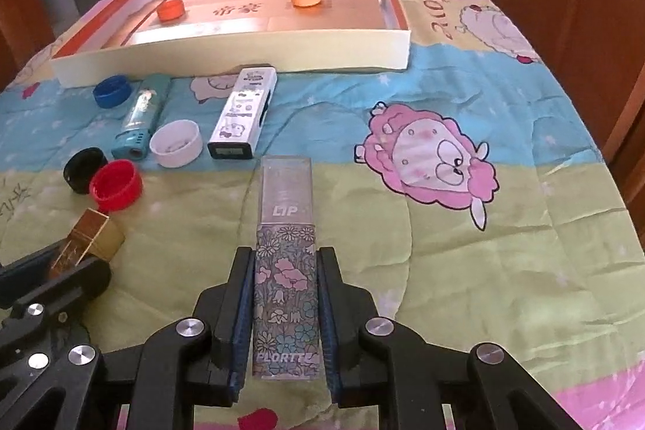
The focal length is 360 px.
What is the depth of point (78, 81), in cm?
27.3
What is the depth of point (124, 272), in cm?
15.4
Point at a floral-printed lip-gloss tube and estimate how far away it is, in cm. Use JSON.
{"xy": [286, 351], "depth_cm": 9.4}
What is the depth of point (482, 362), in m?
0.06
